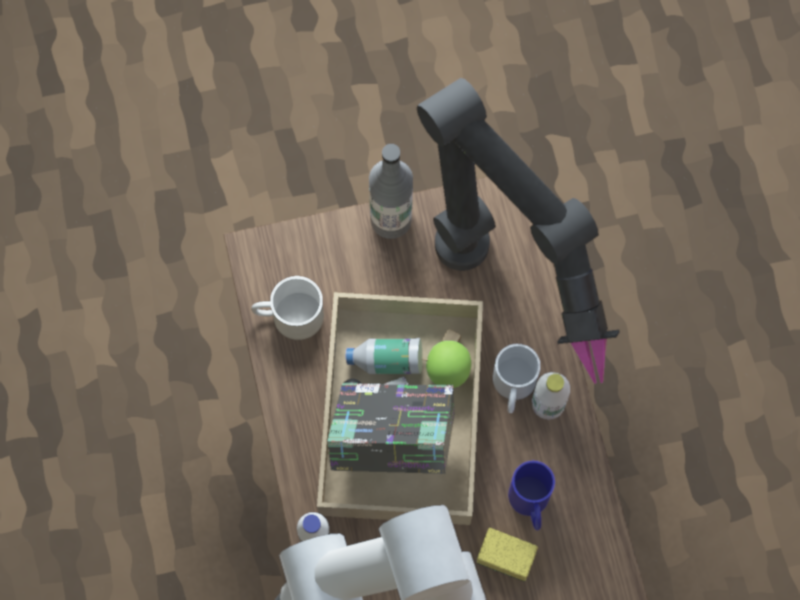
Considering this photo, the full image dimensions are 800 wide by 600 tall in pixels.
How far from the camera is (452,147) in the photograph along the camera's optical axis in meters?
2.715

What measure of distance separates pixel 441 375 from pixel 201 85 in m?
1.266

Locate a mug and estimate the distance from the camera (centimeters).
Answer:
[294, 308], 305.3 centimeters

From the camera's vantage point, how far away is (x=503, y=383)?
2.941 m

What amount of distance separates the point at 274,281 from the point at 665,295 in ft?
3.471

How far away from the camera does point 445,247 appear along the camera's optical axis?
3.059 m

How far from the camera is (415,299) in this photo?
298.5 cm

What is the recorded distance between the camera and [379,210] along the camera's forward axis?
298.7cm

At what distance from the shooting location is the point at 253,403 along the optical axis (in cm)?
367.1

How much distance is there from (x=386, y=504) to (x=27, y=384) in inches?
42.87

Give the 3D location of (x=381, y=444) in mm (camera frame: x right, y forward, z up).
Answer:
(-30, 2778, -235)

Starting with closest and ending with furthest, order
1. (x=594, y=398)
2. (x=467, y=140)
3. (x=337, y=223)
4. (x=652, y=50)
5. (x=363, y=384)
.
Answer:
(x=467, y=140)
(x=363, y=384)
(x=337, y=223)
(x=594, y=398)
(x=652, y=50)

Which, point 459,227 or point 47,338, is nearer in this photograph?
point 459,227

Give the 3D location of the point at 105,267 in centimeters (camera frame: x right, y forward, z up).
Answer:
(-64.9, 376.9, 7.2)

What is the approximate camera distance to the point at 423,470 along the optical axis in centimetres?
279.8

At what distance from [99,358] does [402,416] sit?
42.96 inches

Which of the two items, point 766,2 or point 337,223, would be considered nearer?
point 337,223

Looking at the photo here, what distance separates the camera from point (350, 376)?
9.888 feet
